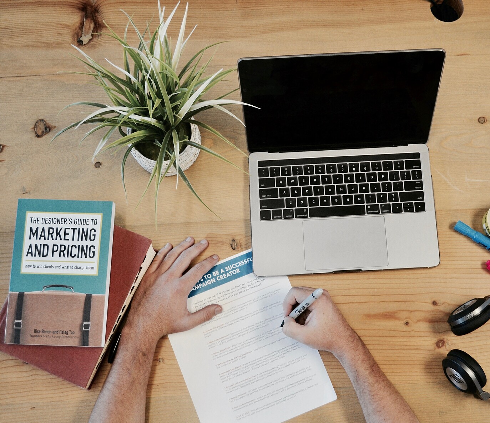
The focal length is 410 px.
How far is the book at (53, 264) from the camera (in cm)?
85.8
